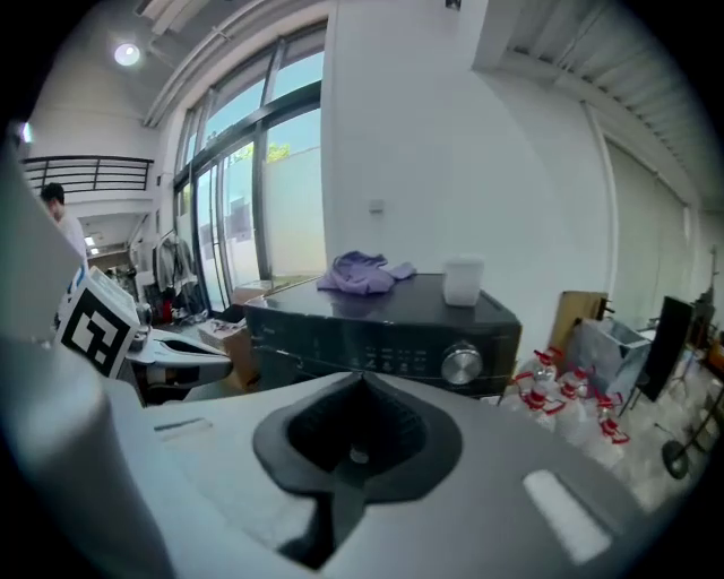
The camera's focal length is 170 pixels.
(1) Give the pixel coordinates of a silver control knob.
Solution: x=462, y=364
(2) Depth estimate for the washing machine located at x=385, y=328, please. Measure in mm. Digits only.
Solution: 253
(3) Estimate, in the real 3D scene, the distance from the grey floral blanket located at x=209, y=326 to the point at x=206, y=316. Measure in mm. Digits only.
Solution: not in view
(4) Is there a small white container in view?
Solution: yes
